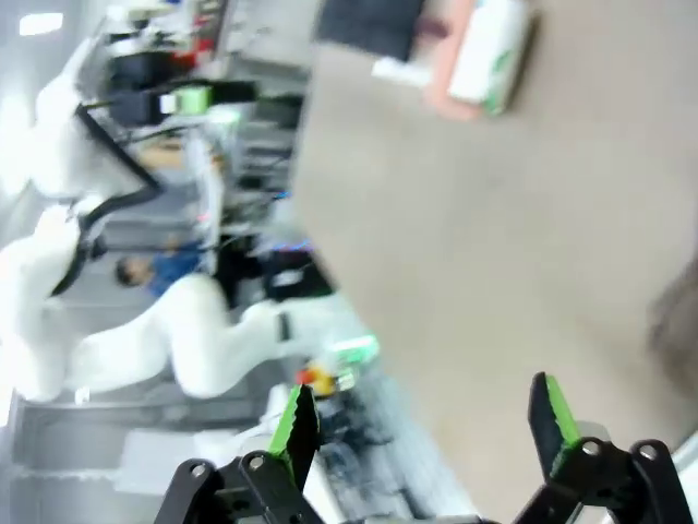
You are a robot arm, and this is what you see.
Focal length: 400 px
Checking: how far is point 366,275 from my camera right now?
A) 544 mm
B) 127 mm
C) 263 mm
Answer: A) 544 mm
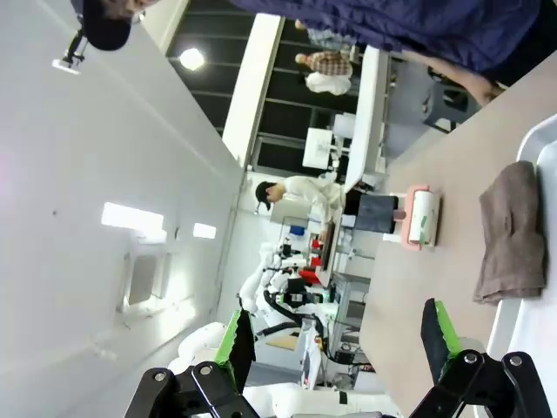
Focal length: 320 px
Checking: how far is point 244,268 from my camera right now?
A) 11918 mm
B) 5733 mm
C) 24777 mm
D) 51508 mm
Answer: B) 5733 mm
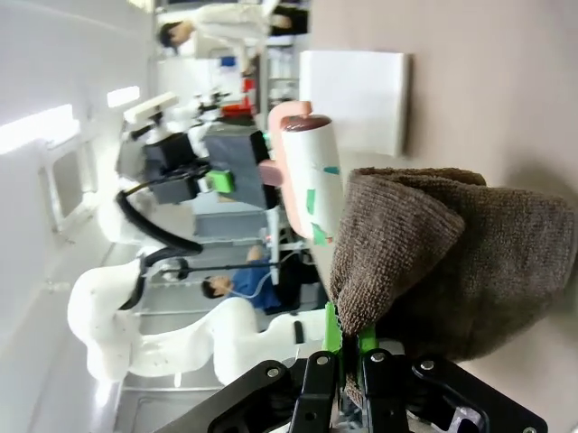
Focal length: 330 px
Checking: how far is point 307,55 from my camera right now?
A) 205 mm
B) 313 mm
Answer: B) 313 mm
